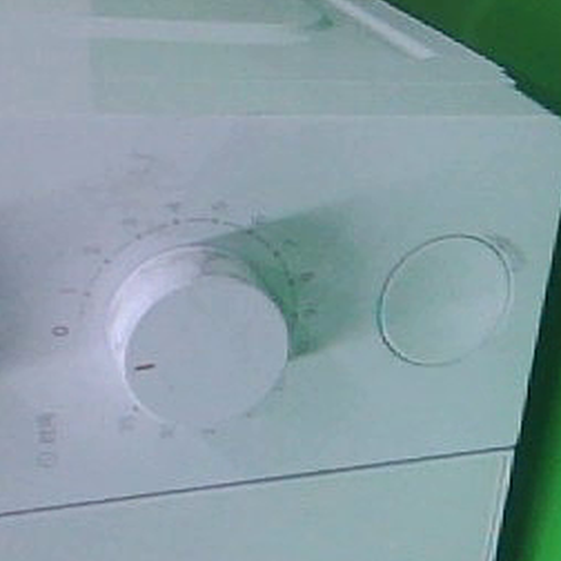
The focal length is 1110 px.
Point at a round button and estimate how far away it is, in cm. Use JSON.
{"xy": [448, 301], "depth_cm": 26.7}
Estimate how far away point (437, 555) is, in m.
0.311
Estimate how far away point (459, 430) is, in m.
0.290
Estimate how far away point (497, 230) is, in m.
0.263
